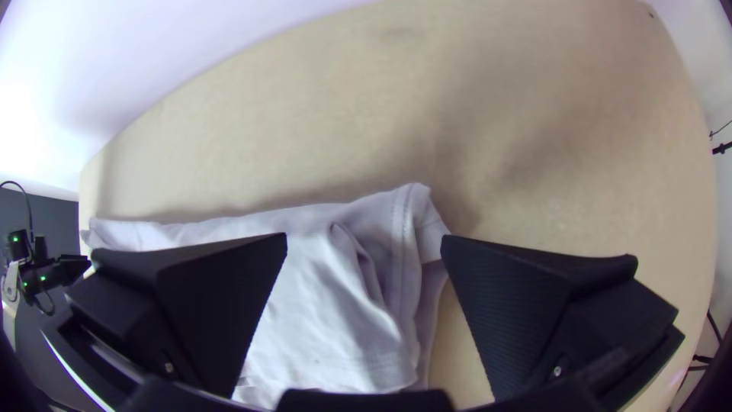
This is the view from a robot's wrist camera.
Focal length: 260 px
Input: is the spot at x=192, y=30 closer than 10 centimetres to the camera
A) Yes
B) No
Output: B
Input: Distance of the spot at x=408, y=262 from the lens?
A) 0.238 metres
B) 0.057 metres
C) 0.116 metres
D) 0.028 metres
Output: C
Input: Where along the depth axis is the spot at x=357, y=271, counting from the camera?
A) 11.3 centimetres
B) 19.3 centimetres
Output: A
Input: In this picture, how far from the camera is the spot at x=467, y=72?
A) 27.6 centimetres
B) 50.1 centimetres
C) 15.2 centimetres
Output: C
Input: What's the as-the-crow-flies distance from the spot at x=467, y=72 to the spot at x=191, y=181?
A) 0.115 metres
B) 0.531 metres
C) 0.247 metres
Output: C
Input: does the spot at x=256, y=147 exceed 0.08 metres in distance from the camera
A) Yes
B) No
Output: A
